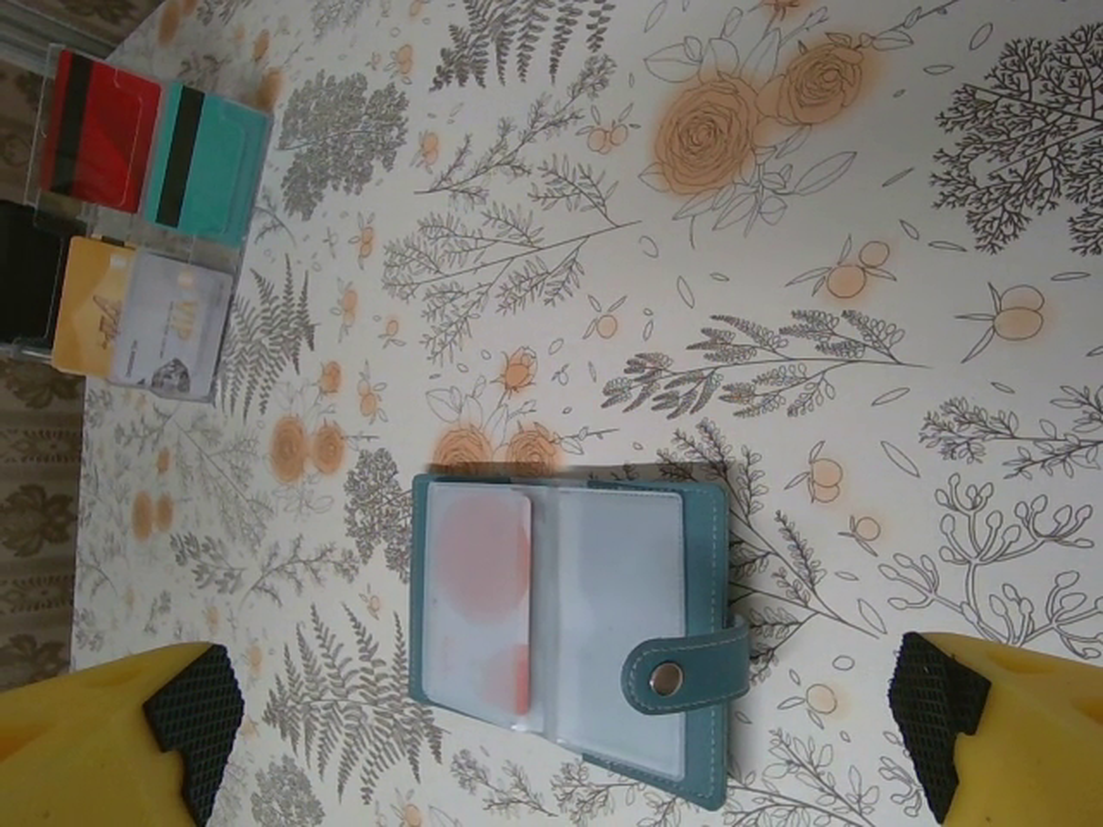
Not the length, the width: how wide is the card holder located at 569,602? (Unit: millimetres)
100 mm
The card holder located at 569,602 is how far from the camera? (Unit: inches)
10.0 in
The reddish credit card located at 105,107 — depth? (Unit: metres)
0.420 m
